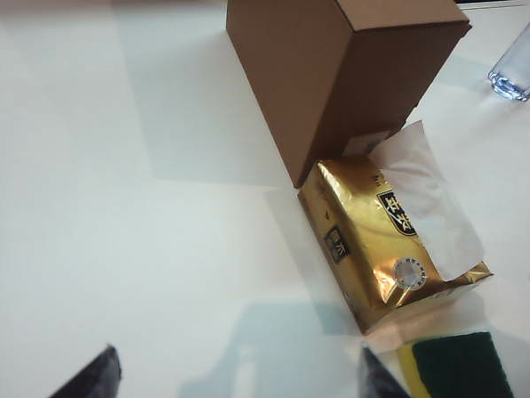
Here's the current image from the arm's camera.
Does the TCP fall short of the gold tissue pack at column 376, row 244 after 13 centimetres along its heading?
yep
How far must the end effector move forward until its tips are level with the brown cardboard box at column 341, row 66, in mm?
209 millimetres
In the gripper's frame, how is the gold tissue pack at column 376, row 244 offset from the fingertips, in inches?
right: 3.2 inches, down: 3.8 inches, forward: 7.3 inches
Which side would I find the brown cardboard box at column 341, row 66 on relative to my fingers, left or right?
right
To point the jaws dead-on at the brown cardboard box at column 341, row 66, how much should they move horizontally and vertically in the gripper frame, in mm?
right: 49 millimetres, up: 28 millimetres
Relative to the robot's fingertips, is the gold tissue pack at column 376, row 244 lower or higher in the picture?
higher
